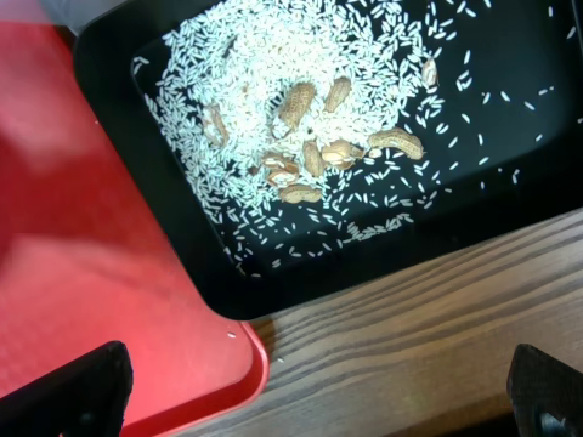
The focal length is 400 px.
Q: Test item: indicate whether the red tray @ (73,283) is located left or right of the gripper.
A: left
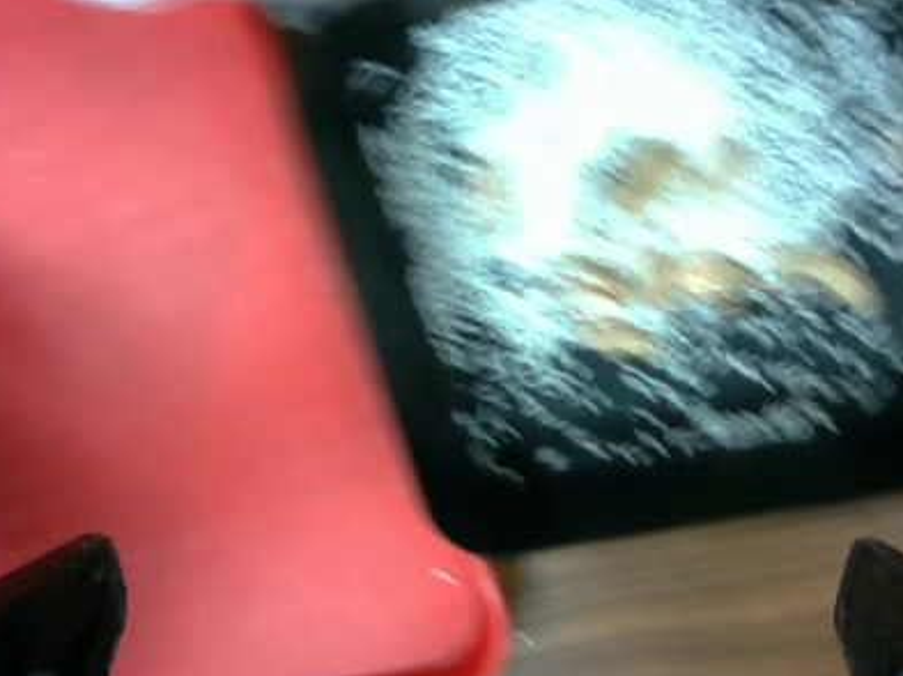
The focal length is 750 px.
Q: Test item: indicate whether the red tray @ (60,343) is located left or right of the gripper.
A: left
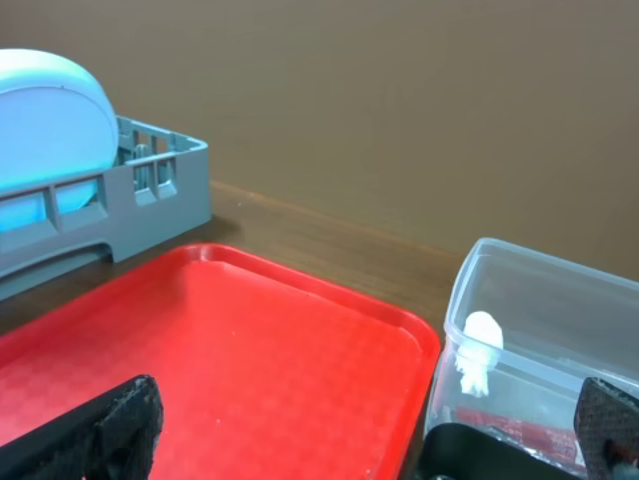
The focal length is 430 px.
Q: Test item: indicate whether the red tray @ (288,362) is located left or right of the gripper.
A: left
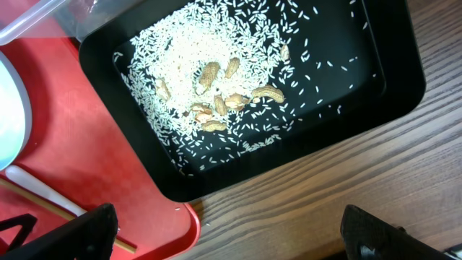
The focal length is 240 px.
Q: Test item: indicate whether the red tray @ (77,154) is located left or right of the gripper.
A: left
